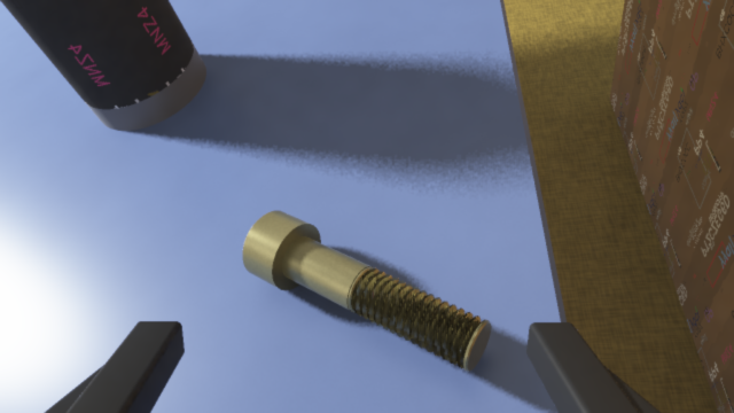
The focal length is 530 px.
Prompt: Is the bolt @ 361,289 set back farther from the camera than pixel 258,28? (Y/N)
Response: N.

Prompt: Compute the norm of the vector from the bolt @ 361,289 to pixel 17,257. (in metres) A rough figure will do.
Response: Roughly 0.17 m.

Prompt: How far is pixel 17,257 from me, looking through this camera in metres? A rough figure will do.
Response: Roughly 0.24 m.

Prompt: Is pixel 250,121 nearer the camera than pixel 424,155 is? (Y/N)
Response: N.

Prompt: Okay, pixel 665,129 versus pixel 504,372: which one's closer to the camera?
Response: Pixel 504,372.

